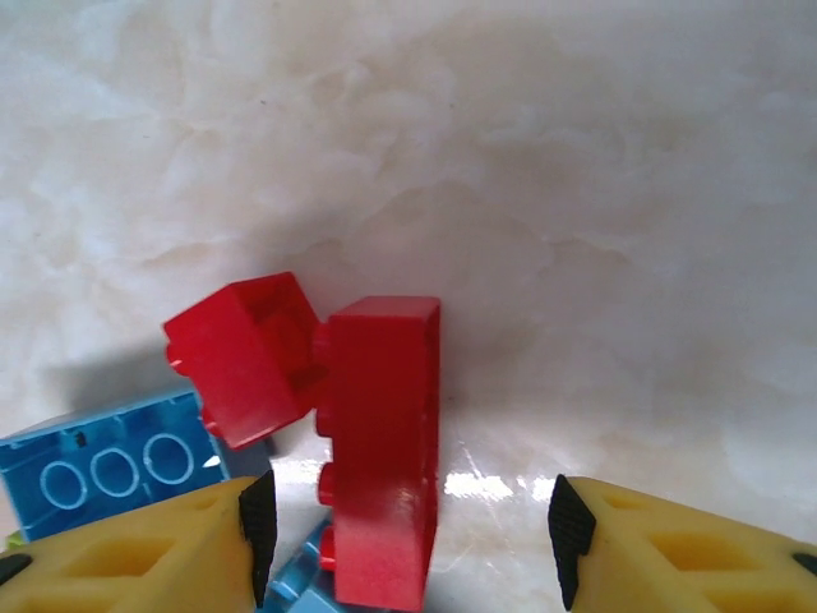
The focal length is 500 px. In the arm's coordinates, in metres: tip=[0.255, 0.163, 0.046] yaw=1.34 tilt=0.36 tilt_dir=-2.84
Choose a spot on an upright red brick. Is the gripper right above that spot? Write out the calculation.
Upright red brick: at (383, 447)
Where the gripper would land: (419, 482)
Offset right in the image ≈ -0.007 m
Offset up in the image ≈ 0.008 m
Image right, in the arm's axes = (cos(yaw), sin(yaw)) = (cos(1.34), sin(1.34)) = (0.229, 0.973)
Image up, in the arm's axes = (-sin(yaw), cos(yaw)) = (-0.973, 0.229)
Move = offset right × image right + offset up × image up = -0.007 × (0.229, 0.973) + 0.008 × (-0.973, 0.229) = (-0.009, -0.005) m
Target = tip + move = (0.255, 0.163) + (-0.009, -0.005) = (0.246, 0.158) m
Length of the move = √((-0.009)² + (-0.005)²) = 0.010 m
Lined up (within 0.02 m)? 0.010 < 0.02, so yes
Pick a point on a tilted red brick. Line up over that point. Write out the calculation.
Tilted red brick: at (243, 358)
Where the gripper would land: (419, 482)
Offset right in the image ≈ -0.037 m
Offset up in the image ≈ 0.024 m
Image right, in the arm's axes = (cos(yaw), sin(yaw)) = (cos(1.34), sin(1.34)) = (0.229, 0.973)
Image up, in the arm's axes = (-sin(yaw), cos(yaw)) = (-0.973, 0.229)
Move = offset right × image right + offset up × image up = -0.037 × (0.229, 0.973) + 0.024 × (-0.973, 0.229) = (-0.032, -0.031) m
Target = tip + move = (0.255, 0.163) + (-0.032, -0.031) = (0.223, 0.132) m
Length of the move = √((-0.032)² + (-0.031)²) = 0.045 m
Already lined up (within 0.02 m)? 0.045 ≥ 0.02, so no
